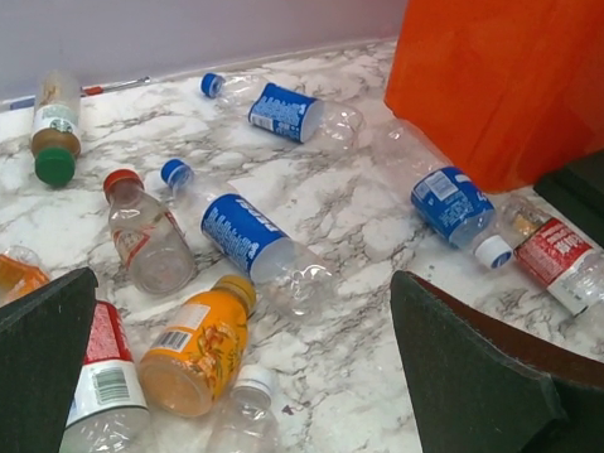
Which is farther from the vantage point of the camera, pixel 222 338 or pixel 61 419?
pixel 222 338

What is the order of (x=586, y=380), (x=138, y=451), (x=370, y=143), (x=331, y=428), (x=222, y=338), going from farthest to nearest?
(x=370, y=143), (x=331, y=428), (x=222, y=338), (x=138, y=451), (x=586, y=380)

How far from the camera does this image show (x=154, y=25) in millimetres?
666

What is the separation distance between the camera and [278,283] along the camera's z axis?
0.457 m

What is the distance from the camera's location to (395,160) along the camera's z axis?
0.649 m

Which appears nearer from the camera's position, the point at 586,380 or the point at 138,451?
the point at 586,380

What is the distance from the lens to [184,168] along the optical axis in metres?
0.530

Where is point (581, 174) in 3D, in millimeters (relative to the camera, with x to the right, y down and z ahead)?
(331, -62, 607)

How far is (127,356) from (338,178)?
0.342m

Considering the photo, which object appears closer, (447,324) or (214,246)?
(447,324)

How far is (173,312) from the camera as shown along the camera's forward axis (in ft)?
1.461

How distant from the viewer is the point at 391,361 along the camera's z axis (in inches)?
17.70

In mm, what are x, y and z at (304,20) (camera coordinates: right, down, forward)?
(3, -332, 793)

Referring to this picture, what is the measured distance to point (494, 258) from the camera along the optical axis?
50.5 centimetres

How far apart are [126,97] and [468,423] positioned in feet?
2.158

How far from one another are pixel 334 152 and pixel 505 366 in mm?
574

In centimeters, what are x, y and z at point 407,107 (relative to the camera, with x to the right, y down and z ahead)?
(14.6, -16.6, 69.9)

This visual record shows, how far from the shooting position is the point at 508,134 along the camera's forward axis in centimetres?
57.1

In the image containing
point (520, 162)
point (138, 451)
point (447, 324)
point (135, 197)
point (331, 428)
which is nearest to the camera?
point (447, 324)

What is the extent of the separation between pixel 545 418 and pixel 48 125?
0.558 meters

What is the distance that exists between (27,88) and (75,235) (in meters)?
0.276

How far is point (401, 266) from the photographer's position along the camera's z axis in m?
0.528

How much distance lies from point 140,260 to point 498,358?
14.52 inches
